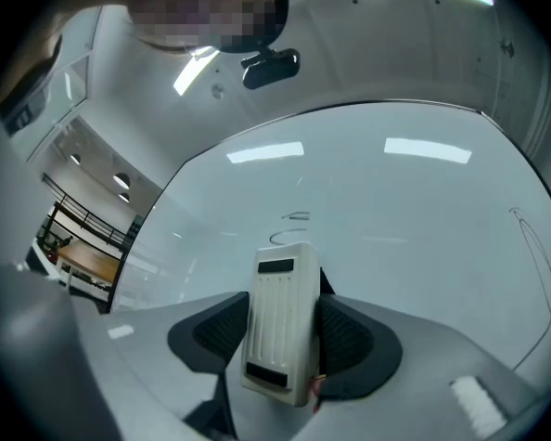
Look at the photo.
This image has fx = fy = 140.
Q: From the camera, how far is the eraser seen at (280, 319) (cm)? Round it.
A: 8 cm
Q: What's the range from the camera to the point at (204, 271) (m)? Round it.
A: 0.18 m
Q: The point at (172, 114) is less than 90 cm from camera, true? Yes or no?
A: No
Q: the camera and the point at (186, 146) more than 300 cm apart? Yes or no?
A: No
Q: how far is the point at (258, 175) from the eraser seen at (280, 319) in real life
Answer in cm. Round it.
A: 23 cm
